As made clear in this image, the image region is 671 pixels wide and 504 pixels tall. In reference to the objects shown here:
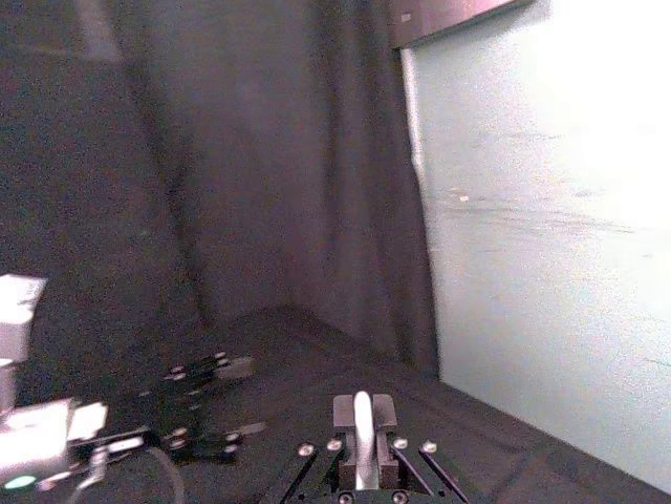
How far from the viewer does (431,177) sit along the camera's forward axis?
858mm

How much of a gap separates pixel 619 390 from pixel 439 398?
14.67 inches

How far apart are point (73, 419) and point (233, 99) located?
606 mm

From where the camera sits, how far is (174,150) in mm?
753

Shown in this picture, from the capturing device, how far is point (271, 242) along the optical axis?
86.7cm

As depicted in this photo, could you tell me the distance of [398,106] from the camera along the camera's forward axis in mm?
826

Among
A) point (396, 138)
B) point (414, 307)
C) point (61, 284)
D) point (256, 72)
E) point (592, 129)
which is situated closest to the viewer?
point (592, 129)

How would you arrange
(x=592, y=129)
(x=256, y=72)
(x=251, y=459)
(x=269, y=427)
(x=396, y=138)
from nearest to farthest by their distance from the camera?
(x=251, y=459)
(x=269, y=427)
(x=592, y=129)
(x=256, y=72)
(x=396, y=138)

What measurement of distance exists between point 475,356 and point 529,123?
1.614ft

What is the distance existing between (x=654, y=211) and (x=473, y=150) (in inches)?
11.84

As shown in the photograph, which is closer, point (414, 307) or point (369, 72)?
point (369, 72)

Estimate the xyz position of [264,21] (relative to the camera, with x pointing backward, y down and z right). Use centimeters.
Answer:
(-75.7, -42.6, -13.0)

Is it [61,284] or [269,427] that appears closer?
[269,427]

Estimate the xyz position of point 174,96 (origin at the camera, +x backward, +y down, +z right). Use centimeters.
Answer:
(-73.1, -27.8, -28.6)

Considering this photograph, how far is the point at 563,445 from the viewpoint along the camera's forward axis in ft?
1.308

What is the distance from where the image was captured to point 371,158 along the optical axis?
2.801ft

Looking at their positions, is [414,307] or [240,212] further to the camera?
[414,307]

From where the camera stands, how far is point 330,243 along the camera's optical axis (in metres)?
0.893

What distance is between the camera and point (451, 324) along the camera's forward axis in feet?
3.041

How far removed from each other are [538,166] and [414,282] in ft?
1.137

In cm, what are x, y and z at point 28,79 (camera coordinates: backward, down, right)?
(-62.8, -26.6, -47.0)

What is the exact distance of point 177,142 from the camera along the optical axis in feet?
2.469

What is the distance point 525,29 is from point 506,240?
345 millimetres
